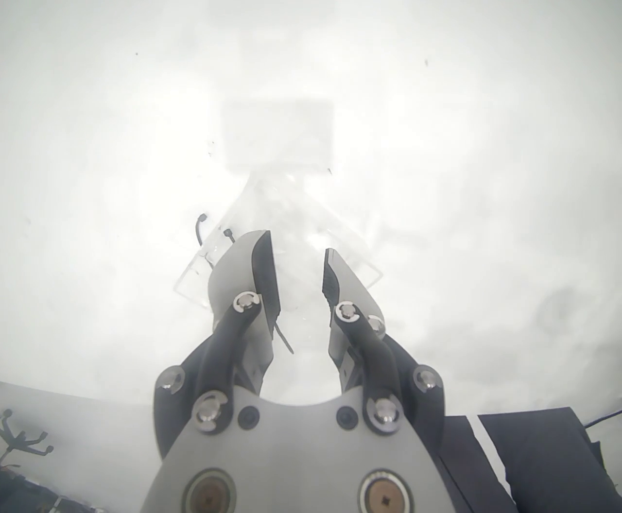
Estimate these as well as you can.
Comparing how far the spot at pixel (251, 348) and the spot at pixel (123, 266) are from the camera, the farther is the spot at pixel (123, 266).
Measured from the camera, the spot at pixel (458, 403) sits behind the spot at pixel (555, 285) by 3.0 inches.
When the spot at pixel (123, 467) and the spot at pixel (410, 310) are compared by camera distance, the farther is the spot at pixel (123, 467).
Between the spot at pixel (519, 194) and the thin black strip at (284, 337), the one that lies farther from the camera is the thin black strip at (284, 337).
